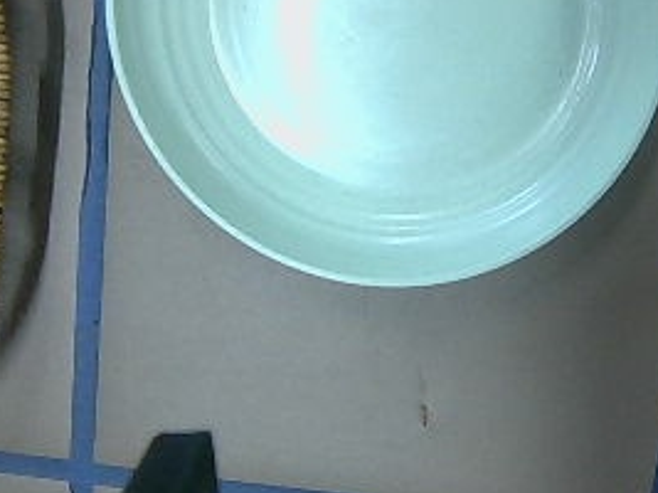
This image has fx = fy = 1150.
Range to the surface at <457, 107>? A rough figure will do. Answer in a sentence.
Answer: The distance between the lens and the surface at <457, 107> is 42 centimeters.
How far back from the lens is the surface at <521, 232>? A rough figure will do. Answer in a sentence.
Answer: From the viewpoint of this photo, the surface at <521, 232> is 42 centimeters away.
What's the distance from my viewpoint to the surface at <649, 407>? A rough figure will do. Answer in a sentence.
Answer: The range from the camera to the surface at <649, 407> is 45 centimeters.
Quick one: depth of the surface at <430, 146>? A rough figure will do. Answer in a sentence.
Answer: Measured from the camera, the surface at <430, 146> is 43 centimeters away.
